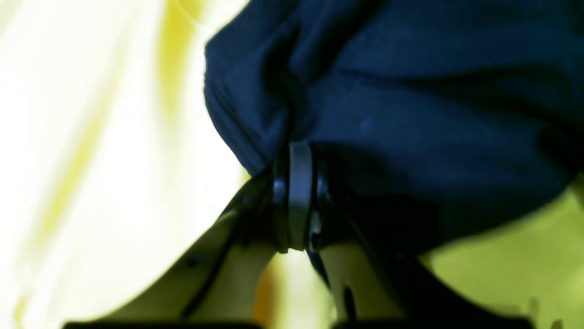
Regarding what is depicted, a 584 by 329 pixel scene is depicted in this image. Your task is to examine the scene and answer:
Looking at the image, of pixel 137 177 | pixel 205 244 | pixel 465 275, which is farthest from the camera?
pixel 137 177

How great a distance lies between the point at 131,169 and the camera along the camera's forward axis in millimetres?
143

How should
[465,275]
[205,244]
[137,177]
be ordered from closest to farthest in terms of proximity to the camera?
[205,244] → [465,275] → [137,177]

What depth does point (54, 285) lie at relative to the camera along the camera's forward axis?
5.93 inches

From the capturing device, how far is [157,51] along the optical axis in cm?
14.4

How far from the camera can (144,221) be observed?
13.9cm

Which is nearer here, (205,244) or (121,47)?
(205,244)

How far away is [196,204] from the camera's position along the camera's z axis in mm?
130

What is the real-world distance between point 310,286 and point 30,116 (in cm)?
21.3

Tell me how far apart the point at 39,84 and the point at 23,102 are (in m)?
0.019

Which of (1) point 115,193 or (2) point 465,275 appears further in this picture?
(1) point 115,193

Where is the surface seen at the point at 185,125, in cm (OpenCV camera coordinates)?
(-6.1, -2.3, 13.5)

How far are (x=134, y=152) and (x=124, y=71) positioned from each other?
0.051m

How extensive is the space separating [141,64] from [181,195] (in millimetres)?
83

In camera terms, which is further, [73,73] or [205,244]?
[73,73]

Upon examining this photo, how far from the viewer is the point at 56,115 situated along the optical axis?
0.524 feet

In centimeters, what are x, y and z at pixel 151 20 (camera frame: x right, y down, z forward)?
(-8.6, -8.6, 14.5)

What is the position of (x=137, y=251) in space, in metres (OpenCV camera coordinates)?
(-0.090, 0.047, 0.139)

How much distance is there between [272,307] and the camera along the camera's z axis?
11.9 cm

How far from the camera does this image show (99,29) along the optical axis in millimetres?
157

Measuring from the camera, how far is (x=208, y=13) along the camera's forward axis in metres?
0.138

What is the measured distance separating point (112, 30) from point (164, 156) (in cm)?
9.3

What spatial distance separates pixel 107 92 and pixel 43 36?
7.5 centimetres
